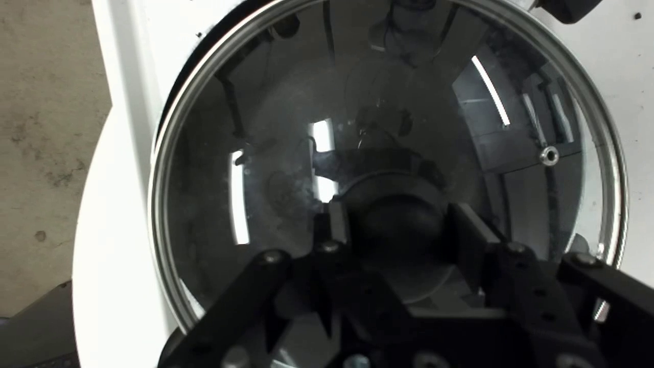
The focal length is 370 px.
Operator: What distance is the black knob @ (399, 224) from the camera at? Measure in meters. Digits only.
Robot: 0.152
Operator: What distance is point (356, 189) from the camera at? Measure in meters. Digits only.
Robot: 0.168
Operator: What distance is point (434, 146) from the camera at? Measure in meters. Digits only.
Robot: 0.198
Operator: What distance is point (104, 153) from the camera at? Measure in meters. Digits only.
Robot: 0.356
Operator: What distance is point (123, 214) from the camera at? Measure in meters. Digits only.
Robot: 0.365
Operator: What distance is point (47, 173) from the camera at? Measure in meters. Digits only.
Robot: 1.219
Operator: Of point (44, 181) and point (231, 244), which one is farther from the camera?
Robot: point (44, 181)
